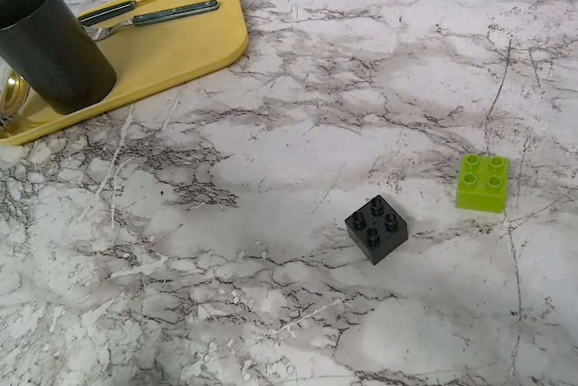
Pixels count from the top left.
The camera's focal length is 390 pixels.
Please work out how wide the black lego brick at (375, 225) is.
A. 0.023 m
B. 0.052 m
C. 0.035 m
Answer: C. 0.035 m
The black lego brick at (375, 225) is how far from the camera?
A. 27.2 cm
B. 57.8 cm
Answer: A. 27.2 cm
